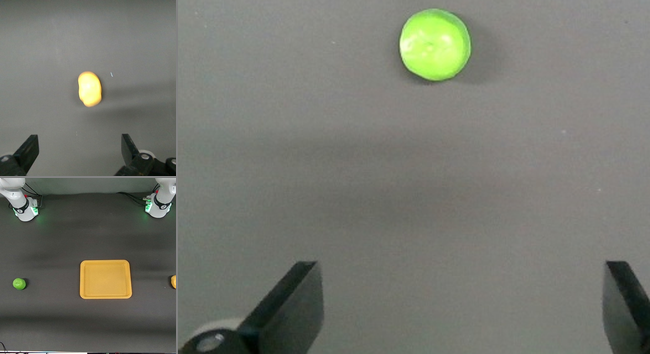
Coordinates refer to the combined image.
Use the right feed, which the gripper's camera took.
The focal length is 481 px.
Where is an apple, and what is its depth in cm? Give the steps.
Pixel: (436, 43)
Edges: (398, 45), (471, 45)
Span in the image = 471 - 398 = 73 px
Actual span ~ 7.6 cm
Distance = focal length * actual span / span in the image = 481 * 7.6 / 73 = 50.1 cm
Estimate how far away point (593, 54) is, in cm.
55.4
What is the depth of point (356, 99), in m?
0.575
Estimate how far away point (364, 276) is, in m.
0.626
